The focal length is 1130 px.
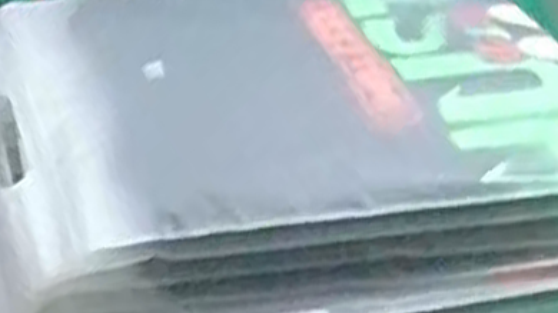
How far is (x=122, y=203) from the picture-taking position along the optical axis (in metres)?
0.537

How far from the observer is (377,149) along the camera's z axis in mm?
589

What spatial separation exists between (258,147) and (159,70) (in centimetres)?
9.3

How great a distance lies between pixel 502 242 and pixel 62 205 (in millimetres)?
234

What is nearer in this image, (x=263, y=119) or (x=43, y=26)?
(x=263, y=119)

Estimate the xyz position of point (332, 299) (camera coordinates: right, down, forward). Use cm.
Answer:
(2.7, 7.3, 58.5)

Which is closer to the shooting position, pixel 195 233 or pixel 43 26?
pixel 195 233

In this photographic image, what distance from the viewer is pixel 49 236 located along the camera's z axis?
54.8 cm

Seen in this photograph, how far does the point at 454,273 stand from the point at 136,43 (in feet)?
0.751

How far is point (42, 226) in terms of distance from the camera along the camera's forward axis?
1.821 ft

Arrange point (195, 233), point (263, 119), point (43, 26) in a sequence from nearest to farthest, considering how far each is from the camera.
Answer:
point (195, 233) → point (263, 119) → point (43, 26)

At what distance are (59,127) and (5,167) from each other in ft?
0.134

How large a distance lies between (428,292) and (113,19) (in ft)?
0.879

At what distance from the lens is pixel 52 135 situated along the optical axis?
59.8cm

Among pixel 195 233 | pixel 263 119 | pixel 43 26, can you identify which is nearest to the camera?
pixel 195 233

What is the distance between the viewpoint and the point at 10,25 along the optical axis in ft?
2.317

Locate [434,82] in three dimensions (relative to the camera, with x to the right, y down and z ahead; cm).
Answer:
(8.5, -4.1, 64.9)

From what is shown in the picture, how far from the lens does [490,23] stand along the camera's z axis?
727 millimetres

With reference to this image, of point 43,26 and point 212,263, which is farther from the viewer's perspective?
point 43,26

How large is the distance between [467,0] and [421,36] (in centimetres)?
7.2

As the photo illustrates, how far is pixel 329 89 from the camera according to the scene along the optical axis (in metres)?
0.631

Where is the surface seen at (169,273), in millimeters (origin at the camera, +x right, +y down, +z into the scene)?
(-53, 57, 543)

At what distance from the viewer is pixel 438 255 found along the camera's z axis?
59.8cm
